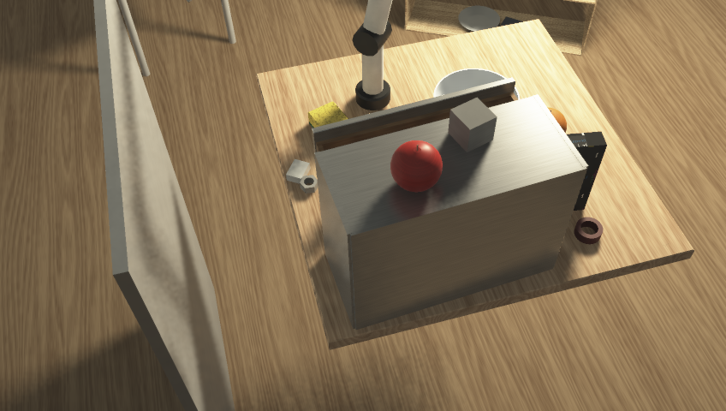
Q: How far off is the surface at (619, 145) from whoever took this picture?
A: Approx. 1.52 m.
Q: How far off is the surface at (328, 229) from whoever took this picture?
A: Approx. 1.23 m.
Q: How far off is the block seen at (297, 170) from whoever took this picture?
A: Approx. 1.47 m.
Q: How far off is the surface at (193, 312) from whoever took this picture?
A: Approx. 1.58 m.
